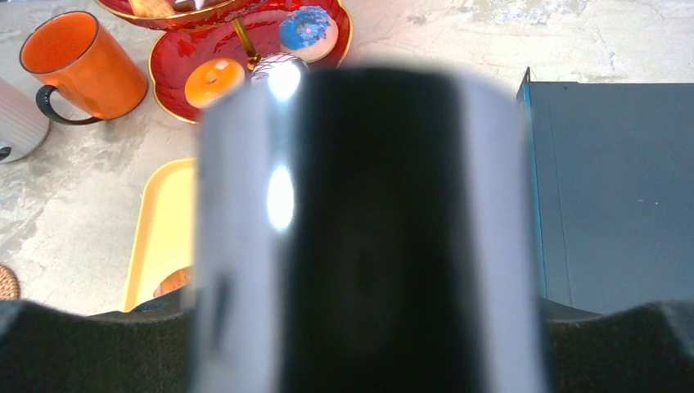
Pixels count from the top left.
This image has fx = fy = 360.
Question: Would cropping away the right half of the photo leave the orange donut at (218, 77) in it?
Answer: yes

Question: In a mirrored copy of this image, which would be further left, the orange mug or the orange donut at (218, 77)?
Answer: the orange donut

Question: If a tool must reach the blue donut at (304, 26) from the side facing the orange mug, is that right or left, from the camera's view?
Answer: left

